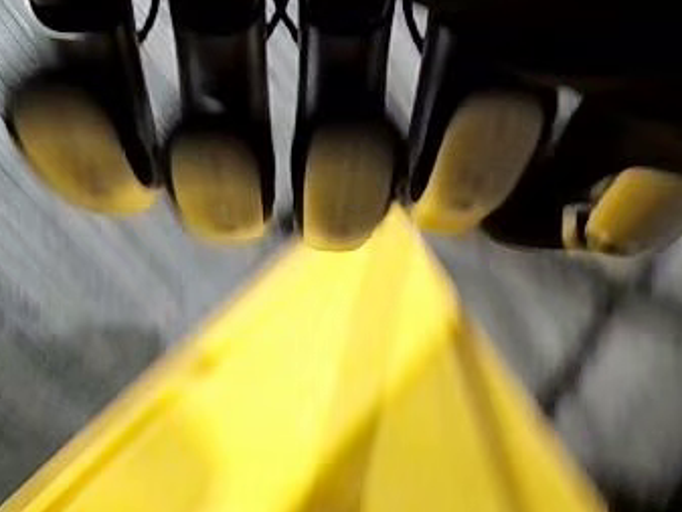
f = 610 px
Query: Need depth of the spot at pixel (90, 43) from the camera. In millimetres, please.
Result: 80 millimetres
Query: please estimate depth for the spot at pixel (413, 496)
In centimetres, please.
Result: 49.9 centimetres
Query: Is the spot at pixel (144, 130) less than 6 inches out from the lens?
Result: Yes
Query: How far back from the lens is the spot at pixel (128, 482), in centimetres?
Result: 38.1 centimetres
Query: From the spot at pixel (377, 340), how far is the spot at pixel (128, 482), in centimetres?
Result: 22.2 centimetres
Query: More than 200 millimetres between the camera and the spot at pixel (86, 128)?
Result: No
